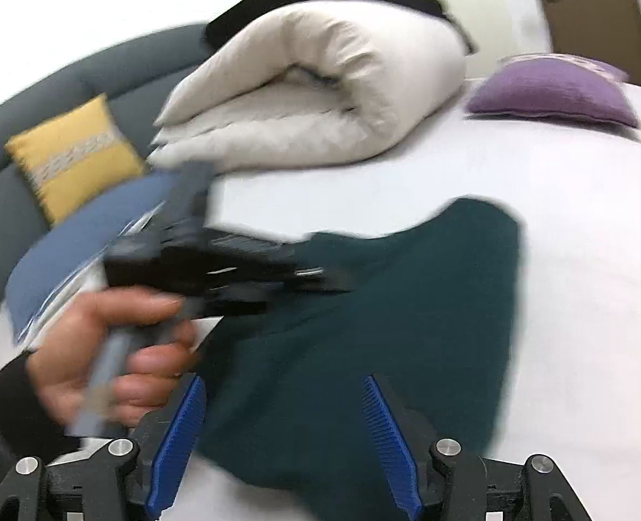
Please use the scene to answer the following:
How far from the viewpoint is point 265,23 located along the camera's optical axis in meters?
0.581

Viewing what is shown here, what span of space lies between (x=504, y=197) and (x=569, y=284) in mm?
186

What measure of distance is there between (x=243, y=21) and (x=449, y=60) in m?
0.545

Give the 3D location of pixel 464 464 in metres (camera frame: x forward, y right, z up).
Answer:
(0.068, 0.037, -0.048)

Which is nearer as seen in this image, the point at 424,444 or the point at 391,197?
the point at 424,444

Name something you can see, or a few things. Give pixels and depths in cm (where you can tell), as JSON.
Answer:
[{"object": "dark green knit garment", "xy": [375, 337]}, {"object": "white bed", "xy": [595, 282]}, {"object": "rolled cream duvet", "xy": [315, 90], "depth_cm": 70.3}, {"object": "yellow cushion", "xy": [79, 156], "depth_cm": 90.7}, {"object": "purple cushion", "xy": [551, 93], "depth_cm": 53.7}]

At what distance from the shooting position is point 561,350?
0.219 m

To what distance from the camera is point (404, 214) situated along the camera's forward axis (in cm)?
45.9

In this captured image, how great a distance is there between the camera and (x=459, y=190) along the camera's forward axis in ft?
1.524

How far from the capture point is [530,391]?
0.205m

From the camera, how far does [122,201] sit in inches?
35.05

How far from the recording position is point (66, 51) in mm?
1022

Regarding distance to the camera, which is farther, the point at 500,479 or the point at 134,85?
the point at 134,85

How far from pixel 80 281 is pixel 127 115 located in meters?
0.820

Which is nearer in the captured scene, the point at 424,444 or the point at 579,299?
the point at 424,444

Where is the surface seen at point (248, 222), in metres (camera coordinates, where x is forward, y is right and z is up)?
(0.606, -0.129, 0.070)

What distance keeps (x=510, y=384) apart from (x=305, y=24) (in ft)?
2.151

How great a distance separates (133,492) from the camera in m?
0.055
